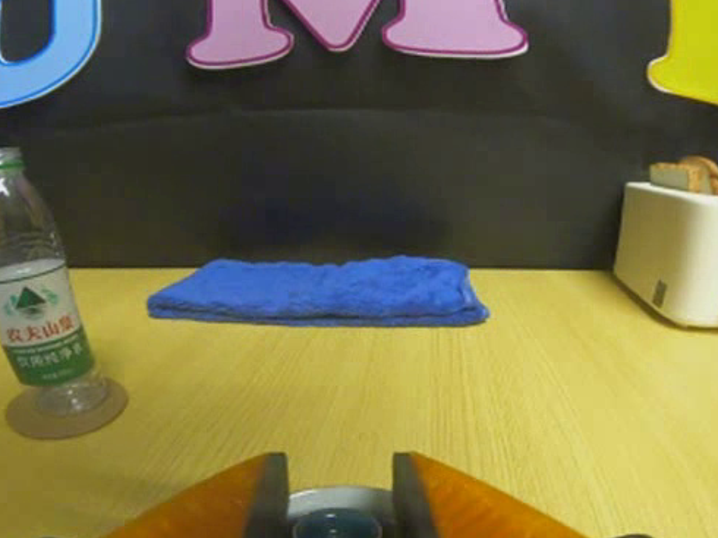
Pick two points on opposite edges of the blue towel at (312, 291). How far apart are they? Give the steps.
True size ≈ 32.8 cm
Opposite edges: (158, 291), (474, 291)
Apparent size = 474 − 158 = 316 px
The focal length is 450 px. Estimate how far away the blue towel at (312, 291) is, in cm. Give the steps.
Distance = focal length × true size / apparent size = 450 × 32.8 / 316 = 46.7 cm
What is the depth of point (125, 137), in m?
0.472
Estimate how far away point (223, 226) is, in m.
0.543
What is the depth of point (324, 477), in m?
0.218
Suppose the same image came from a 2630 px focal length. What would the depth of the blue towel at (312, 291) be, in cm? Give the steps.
Distance = focal length × true size / apparent size = 2630 × 32.8 / 316 = 273.0 cm
